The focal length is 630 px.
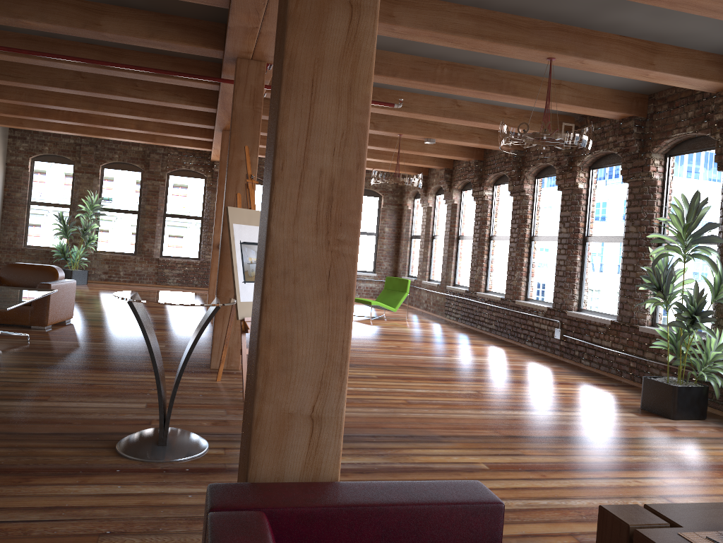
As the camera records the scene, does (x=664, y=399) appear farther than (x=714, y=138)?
No

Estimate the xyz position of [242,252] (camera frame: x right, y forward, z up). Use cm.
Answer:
(-100, 528, -8)

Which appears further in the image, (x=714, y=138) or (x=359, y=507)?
(x=714, y=138)

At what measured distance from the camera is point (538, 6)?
201 inches

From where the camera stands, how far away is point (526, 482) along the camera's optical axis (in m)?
3.73

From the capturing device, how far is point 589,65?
564 cm

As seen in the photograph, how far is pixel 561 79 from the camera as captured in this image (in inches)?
277

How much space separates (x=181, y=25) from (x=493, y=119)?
430 centimetres

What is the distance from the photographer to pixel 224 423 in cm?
441

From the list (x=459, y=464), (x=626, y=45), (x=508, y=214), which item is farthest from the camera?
(x=508, y=214)

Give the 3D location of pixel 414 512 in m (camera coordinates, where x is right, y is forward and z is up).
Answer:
(0.15, 1.78, -0.77)

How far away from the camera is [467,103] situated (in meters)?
8.36

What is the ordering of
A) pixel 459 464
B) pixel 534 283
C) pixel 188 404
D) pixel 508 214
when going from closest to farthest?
pixel 459 464 < pixel 188 404 < pixel 534 283 < pixel 508 214

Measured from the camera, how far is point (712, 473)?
4.21m

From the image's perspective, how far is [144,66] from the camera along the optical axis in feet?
24.1

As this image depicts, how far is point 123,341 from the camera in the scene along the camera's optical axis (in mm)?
7277

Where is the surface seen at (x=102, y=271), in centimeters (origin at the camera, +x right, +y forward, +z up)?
(-602, 1452, -68)

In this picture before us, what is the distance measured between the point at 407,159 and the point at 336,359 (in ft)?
36.3

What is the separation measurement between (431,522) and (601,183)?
24.6 feet

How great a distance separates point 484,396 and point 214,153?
9.40 meters

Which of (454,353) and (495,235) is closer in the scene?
(454,353)

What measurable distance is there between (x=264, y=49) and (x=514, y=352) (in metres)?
5.59

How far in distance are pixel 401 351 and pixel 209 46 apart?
4.47 metres
